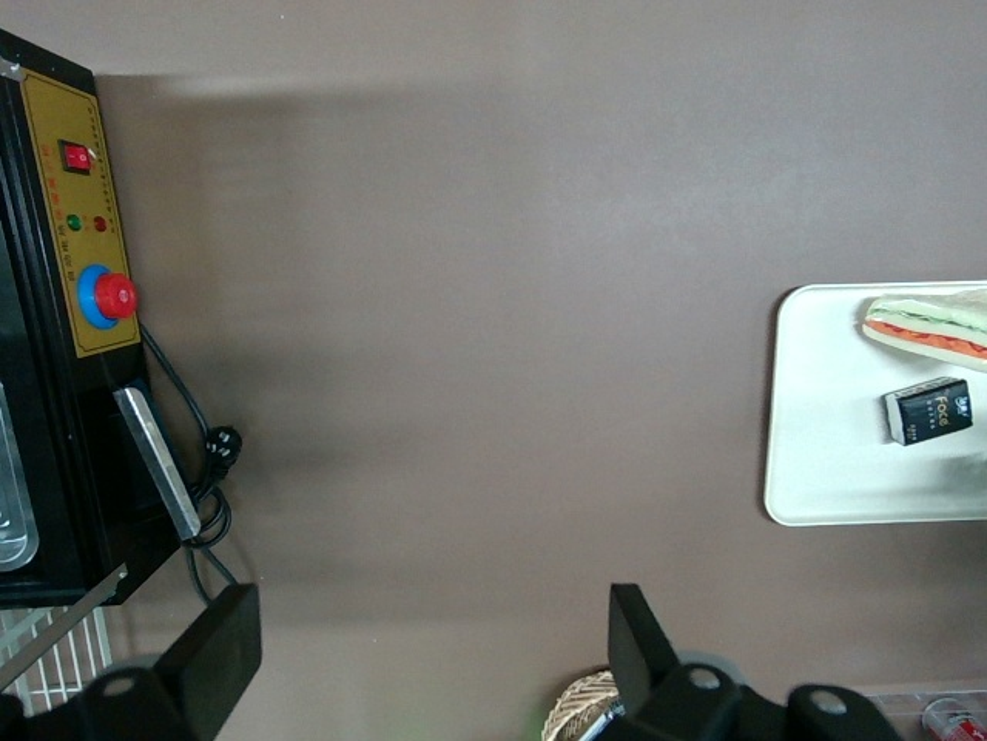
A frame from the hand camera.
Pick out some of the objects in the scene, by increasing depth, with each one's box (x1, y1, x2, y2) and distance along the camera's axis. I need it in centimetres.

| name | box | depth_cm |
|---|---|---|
| sandwich | [862, 289, 987, 370] | 51.2 |
| small black box | [884, 377, 973, 446] | 56.3 |
| white tray | [765, 283, 987, 526] | 60.8 |
| white wire rack | [0, 567, 126, 715] | 62.3 |

